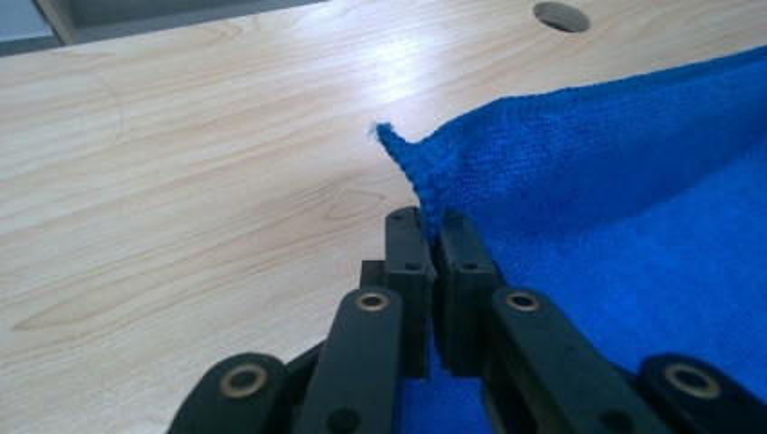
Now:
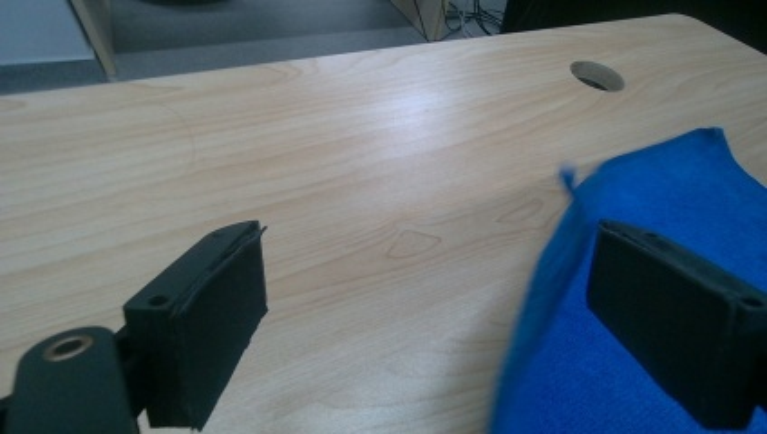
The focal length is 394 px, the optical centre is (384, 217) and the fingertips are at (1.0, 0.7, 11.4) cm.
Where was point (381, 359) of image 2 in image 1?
[315, 324]
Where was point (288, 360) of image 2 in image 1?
[218, 329]
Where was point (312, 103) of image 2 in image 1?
[252, 63]
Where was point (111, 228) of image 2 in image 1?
[31, 207]
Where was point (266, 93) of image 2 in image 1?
[202, 54]
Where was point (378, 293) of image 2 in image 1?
[316, 256]
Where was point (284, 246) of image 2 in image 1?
[218, 214]
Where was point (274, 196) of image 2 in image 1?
[207, 163]
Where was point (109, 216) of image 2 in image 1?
[29, 194]
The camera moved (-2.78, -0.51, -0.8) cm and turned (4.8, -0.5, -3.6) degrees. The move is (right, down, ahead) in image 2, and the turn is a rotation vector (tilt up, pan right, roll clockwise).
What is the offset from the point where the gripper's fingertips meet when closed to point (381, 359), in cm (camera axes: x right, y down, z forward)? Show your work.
Same point in image 1: (315, 324)
Lens distortion: small
With the camera's turn undone = (315, 324) rotated by (-4.8, 0.5, 3.6) degrees = (309, 356)
Parallax in x = 309 - 381 = -72 px
Pixels from centre = 309 - 384 = -75 px
Depth = (focal length * move right - pixels from centre * move ahead) / parallax = (394 * (-2.78) - (-75) * (-0.8)) / (-72) = (-1095.32 - 60) / (-72) = -1155.32 / (-72) = 16.0 cm
Right of the camera = (x - centre x) * depth / focal length = (381 - 384) * 16.0 / 394 = -0.1 cm
Down from the camera = (y - centre y) * depth / focal length = (359 - 217) * 16.0 / 394 = 5.8 cm
Offset = (right, down, depth) - fingertips = (-0.1, 5.8, 16.0) - (1.0, 0.7, 11.4) = (-1.1, 5.1, 4.6) cm
Between the fingers? no
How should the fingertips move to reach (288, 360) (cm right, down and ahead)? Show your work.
Same point in image 1: (218, 329)
Lens distortion: small
With the camera's turn undone = (218, 329) rotated by (-4.8, 0.5, 3.6) degrees = (210, 354)
Parallax in x = 210 - 288 = -78 px
Pixels from centre = 210 - 384 = -174 px
Depth = (focal length * move right - pixels from centre * move ahead) / parallax = (394 * (-2.78) - (-174) * (-0.8)) / (-78) = (-1095.32 - 139.2) / (-78) = -1234.52 / (-78) = 15.8 cm
Right of the camera = (x - centre x) * depth / focal length = (288 - 384) * 15.8 / 394 = -3.8 cm
Down from the camera = (y - centre y) * depth / focal length = (360 - 217) * 15.8 / 394 = 5.7 cm
Offset = (right, down, depth) - fingertips = (-3.8, 5.7, 15.8) - (1.0, 0.7, 11.4) = (-4.8, 5.0, 4.4) cm
Between the fingers? no
